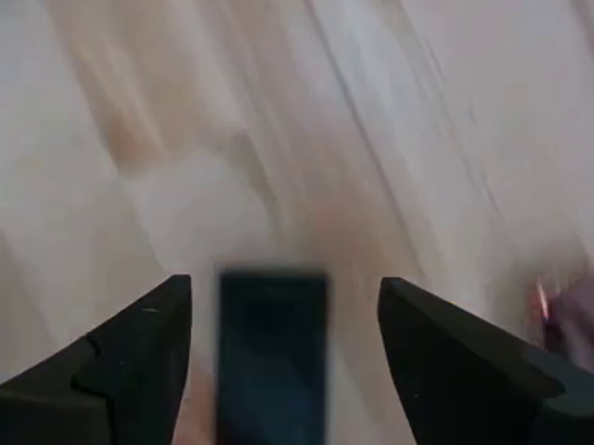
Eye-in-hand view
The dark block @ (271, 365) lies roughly 2 in from the fingertips.
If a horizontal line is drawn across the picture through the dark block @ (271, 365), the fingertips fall above it.
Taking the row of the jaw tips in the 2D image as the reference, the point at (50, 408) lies below it.
